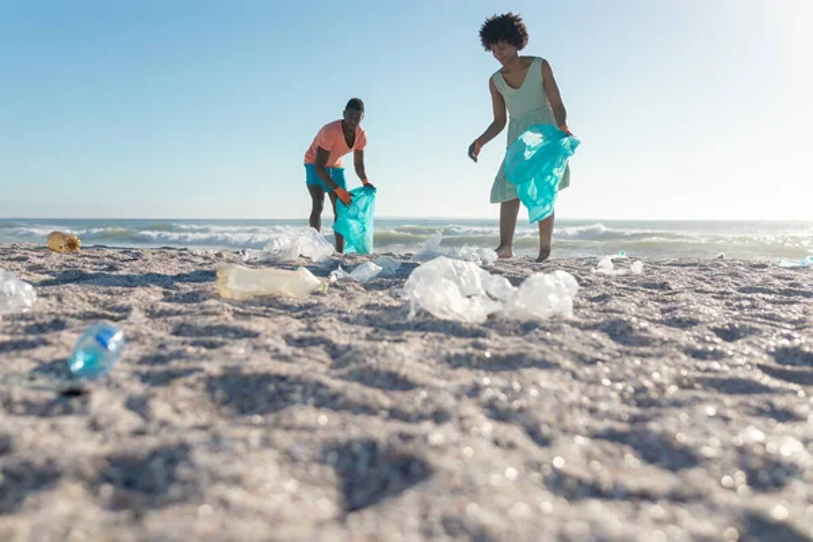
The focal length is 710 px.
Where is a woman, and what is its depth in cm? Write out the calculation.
Position in the image: (523, 111)
Endpoints: (512, 14), (537, 260)
Size in pixels = √((537 - 512)² + (260 - 14)²) = 247 px
Physical size ≈ 172.9 cm
Distance = focal length × physical size / size in pixels = 710 × 172.9 / 247 = 497.0 cm
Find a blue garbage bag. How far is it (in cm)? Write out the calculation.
Position in the image: (539, 167)
Endpoints: (531, 222), (548, 125)
Size in pixels = √((548 - 531)² + (222 - 125)²) = 98 px
Physical size ≈ 65.8 cm
Distance = focal length × physical size / size in pixels = 710 × 65.8 / 98 = 476.7 cm
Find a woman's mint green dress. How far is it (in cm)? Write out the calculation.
Position in the image: (522, 119)
Endpoints: (511, 199), (535, 57)
Size in pixels = √((535 - 511)² + (199 - 57)²) = 144 px
Physical size ≈ 101.5 cm
Distance = focal length × physical size / size in pixels = 710 × 101.5 / 144 = 500.5 cm
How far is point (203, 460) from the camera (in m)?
1.96
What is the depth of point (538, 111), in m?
4.94
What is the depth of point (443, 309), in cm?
296.6
